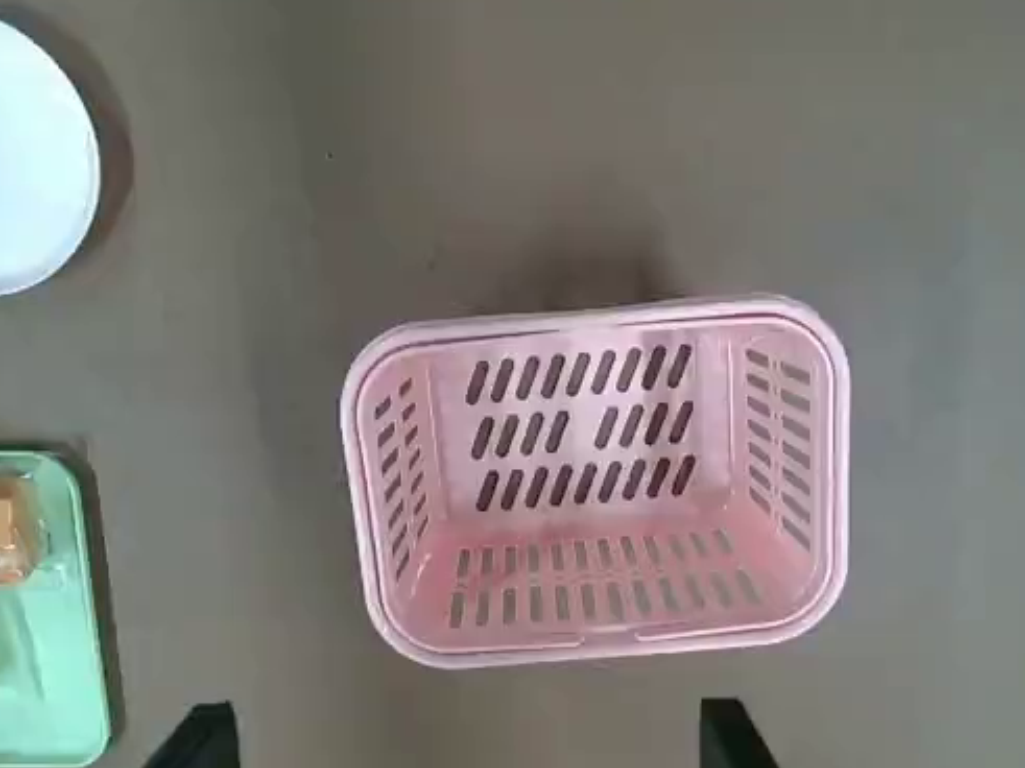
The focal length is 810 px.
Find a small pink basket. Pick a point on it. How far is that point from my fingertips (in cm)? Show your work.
Where the fingertips would meet: pixel (476, 706), depth ≈ 15.6 cm
Small pink basket: pixel (585, 483), depth ≈ 60.6 cm
Forward = object depth - fingertip depth = 60.6 - 15.6 = 45.0 cm
Right of the fingertips ≈ 5.7 cm
Down from the fingertips ≈ -1.0 cm
Straight-line distance = √(forward² + right² + down²) = √(45.0² + 5.7² + (-1.0)²) = 45.4 cm
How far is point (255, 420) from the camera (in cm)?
59.7
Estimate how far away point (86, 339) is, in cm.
58.5
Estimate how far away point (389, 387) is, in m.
0.490
